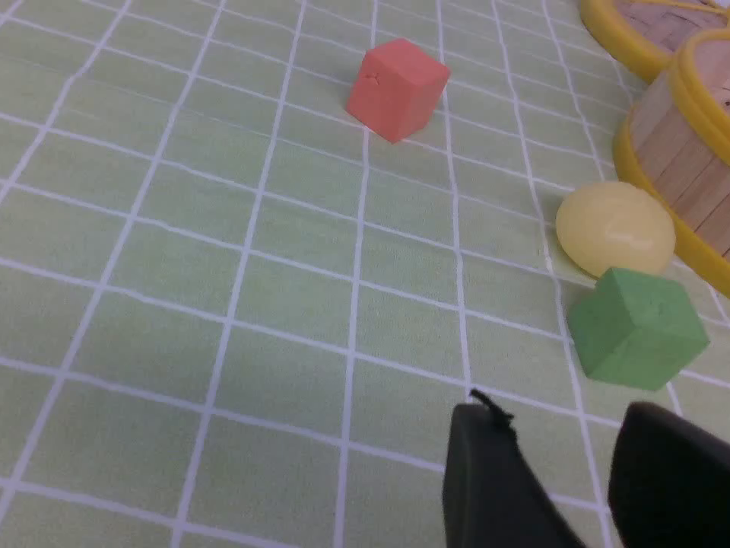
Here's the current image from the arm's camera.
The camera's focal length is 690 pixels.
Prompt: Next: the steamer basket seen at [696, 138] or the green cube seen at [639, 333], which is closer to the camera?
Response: The green cube.

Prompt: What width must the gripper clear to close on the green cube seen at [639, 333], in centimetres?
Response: Approx. 5.5 cm.

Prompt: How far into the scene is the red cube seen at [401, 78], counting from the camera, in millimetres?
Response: Approx. 345 mm.

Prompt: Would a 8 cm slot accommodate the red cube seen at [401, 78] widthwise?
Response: Yes.

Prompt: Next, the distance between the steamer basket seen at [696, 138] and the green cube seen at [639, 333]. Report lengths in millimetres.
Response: Approx. 150 mm.

